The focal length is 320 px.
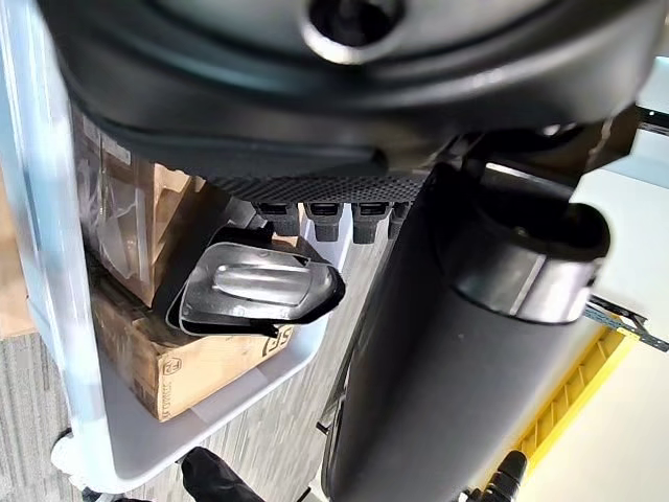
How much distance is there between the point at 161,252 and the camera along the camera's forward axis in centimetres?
39.5

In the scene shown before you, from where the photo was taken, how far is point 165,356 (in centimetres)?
41.3

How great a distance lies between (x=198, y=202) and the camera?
38.9 centimetres

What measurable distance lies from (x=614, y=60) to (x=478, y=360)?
0.161 feet

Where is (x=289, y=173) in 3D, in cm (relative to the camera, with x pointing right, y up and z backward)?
(-1.2, 1.8, -6.3)

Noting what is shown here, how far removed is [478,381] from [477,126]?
0.05 meters

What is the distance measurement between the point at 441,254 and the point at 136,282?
1.586 feet

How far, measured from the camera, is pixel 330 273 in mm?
551

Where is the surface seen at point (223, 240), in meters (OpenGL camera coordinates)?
(-0.153, 0.028, -0.382)

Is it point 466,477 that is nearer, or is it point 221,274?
point 466,477

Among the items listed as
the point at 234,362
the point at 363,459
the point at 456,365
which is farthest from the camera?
the point at 234,362

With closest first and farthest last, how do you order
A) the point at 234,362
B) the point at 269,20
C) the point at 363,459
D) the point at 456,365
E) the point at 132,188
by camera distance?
the point at 269,20, the point at 456,365, the point at 363,459, the point at 132,188, the point at 234,362

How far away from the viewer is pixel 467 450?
0.07m

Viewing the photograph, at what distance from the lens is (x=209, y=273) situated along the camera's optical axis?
41.2 centimetres

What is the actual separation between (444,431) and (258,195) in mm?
88

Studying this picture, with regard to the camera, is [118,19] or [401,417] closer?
[118,19]

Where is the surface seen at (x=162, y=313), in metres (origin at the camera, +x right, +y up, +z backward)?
(-0.227, -0.060, -0.385)

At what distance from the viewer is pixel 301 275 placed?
0.51 metres

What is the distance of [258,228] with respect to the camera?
40.4 cm

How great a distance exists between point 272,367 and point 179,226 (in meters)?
0.37

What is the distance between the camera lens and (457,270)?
0.179 ft

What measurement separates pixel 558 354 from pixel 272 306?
1.503ft

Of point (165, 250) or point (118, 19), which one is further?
point (165, 250)
